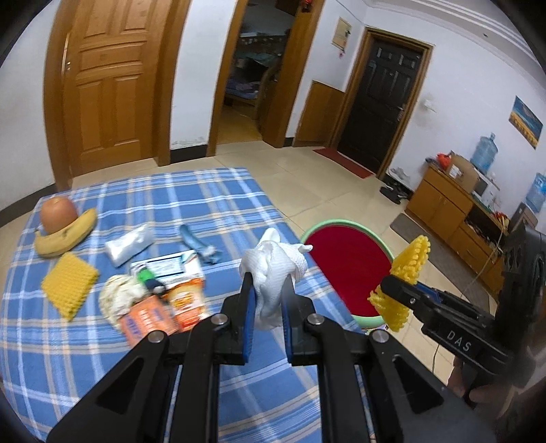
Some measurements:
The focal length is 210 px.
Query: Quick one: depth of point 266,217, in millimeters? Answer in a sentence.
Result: Along the camera's viewing axis, point 266,217 is 377 millimeters out.
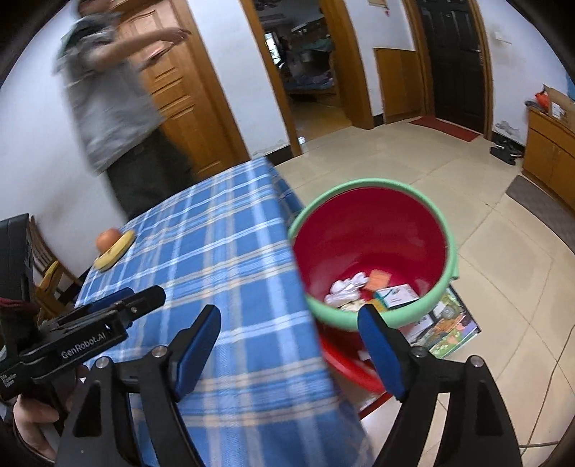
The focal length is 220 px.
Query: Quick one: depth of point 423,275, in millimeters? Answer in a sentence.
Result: Along the camera's viewing axis, point 423,275 is 361 millimeters out.
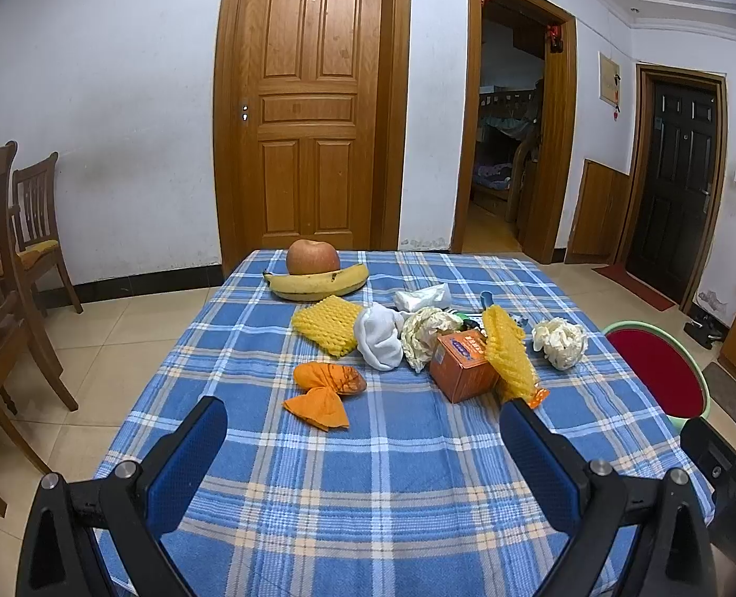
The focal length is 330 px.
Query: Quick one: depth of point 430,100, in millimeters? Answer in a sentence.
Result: Along the camera's viewing axis, point 430,100 is 1490 millimeters out.
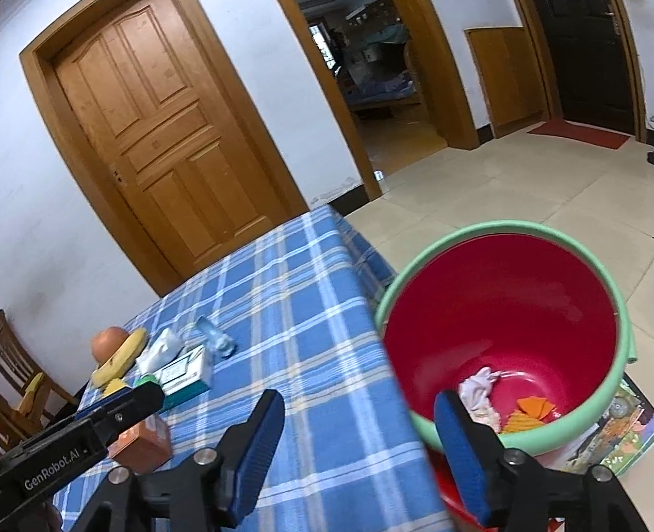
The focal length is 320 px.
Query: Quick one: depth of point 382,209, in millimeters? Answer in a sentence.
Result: Along the camera's viewing axis, point 382,209 is 1756 millimeters out.
